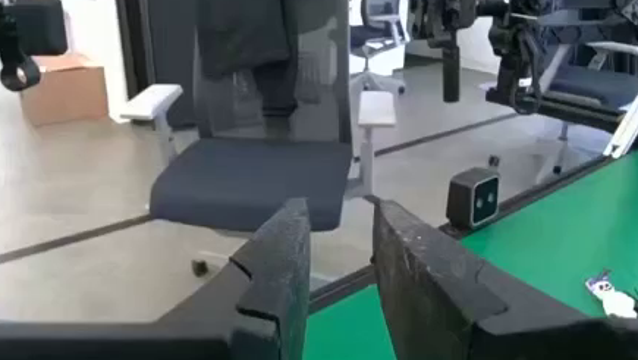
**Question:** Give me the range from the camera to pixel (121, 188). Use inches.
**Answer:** It's roughly 84 inches from the lens.

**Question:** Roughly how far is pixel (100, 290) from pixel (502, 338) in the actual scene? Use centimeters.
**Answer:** About 165 centimeters.

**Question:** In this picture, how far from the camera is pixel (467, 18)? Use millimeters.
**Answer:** Roughly 823 millimeters from the viewpoint.

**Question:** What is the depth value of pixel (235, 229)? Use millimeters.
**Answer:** Somewhere near 1019 millimeters.

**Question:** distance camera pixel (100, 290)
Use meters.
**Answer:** 1.51 meters, roughly.

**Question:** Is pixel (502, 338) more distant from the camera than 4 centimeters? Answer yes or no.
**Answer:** Yes

